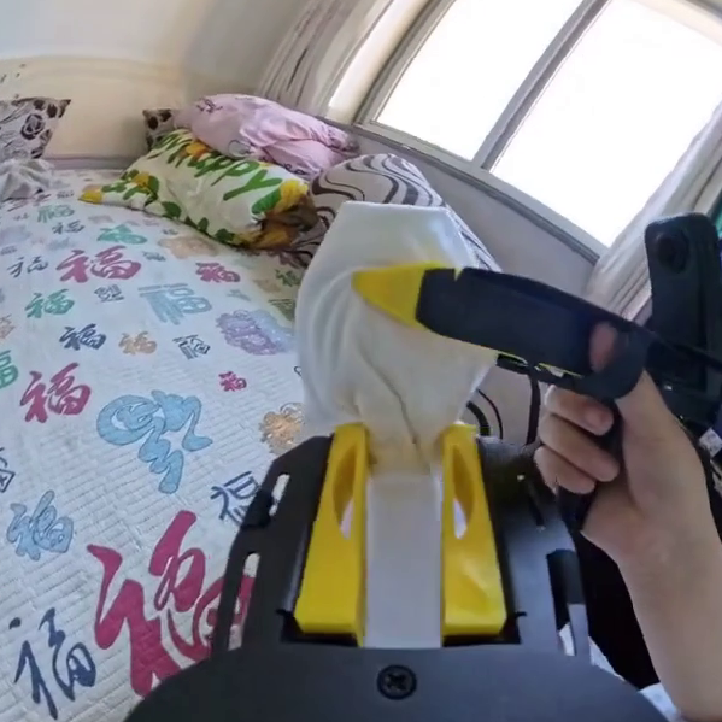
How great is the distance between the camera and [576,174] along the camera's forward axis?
150.6 centimetres

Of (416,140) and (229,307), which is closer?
(229,307)

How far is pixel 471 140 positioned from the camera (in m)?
1.85

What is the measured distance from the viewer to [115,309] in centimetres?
83.4

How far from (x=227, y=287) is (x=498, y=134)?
1.76m

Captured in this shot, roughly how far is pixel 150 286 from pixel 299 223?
0.99m

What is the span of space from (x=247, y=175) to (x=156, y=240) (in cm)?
54.0

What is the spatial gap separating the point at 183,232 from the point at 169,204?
10.67 inches

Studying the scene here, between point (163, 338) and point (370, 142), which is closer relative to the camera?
point (163, 338)

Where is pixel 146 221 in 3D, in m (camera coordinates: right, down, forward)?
(-1.033, -0.695, 1.411)

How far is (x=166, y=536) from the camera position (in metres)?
0.46

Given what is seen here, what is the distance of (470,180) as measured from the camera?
1.66 m

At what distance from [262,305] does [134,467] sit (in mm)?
767

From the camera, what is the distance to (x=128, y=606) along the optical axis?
0.34m

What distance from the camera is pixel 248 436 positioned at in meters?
0.70

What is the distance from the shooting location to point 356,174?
53.68 inches

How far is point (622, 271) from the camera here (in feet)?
3.44

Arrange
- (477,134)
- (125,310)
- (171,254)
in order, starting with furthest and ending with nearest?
1. (477,134)
2. (171,254)
3. (125,310)

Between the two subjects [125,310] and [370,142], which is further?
[370,142]

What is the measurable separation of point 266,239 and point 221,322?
79.9 centimetres

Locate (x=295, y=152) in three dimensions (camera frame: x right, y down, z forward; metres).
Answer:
(-0.369, -1.120, 1.652)

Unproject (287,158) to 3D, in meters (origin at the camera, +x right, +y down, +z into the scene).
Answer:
(-0.408, -1.075, 1.639)

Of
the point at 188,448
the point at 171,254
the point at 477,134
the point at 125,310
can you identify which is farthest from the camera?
the point at 477,134
